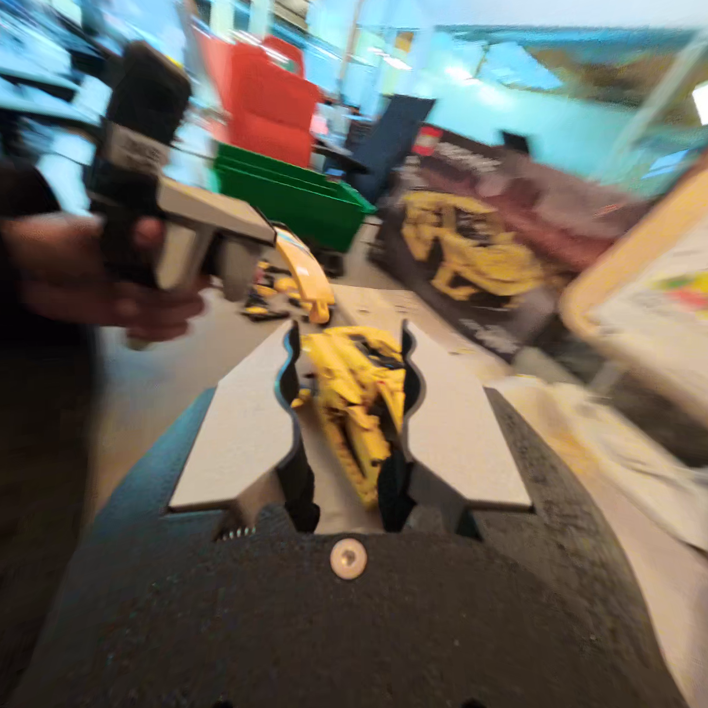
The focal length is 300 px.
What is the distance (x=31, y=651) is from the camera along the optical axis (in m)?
0.117

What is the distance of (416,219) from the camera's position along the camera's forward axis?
567 mm

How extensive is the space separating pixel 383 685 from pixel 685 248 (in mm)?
494

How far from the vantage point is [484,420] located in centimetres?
8.1

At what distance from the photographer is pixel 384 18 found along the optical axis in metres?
4.948

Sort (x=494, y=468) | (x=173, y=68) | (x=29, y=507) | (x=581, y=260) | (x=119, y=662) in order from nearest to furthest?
(x=119, y=662) < (x=494, y=468) < (x=29, y=507) < (x=173, y=68) < (x=581, y=260)

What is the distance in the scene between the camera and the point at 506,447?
73 mm

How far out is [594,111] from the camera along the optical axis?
324.5 cm

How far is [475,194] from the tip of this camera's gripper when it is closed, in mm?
460

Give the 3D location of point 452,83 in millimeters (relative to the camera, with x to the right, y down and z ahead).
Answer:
(1535, -4216, 4624)

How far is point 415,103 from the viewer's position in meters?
1.244

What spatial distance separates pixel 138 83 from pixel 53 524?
26.3 cm

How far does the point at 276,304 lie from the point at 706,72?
15.243 ft

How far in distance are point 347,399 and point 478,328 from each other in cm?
35.7

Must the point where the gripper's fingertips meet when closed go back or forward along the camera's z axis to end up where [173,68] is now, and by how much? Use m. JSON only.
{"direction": "forward", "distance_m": 0.046}

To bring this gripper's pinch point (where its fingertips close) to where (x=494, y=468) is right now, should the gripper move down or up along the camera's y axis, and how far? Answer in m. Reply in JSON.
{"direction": "down", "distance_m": 0.041}

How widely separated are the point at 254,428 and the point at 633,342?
0.421m

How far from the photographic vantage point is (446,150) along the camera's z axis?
51.0 centimetres

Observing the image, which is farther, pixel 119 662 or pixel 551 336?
pixel 551 336

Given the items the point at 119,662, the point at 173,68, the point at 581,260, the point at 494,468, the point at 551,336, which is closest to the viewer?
the point at 119,662

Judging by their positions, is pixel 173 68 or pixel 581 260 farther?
pixel 581 260

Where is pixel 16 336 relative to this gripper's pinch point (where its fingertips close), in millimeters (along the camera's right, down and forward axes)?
(-240, 3, 60)

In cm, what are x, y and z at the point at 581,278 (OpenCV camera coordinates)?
(29.8, -9.9, 38.9)

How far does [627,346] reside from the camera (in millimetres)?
329

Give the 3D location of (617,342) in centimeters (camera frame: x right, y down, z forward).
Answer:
(29.9, -1.4, 33.6)

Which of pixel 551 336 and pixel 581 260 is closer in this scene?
pixel 581 260

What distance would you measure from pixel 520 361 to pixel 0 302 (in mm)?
628
